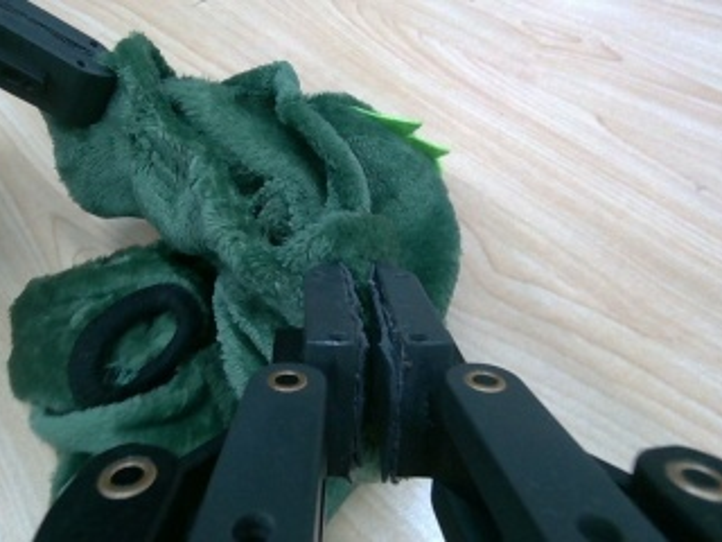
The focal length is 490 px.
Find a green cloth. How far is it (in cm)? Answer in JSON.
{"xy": [283, 184], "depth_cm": 13.1}
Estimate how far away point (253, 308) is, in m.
0.116
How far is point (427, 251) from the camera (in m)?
0.138
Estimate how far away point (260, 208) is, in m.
0.130
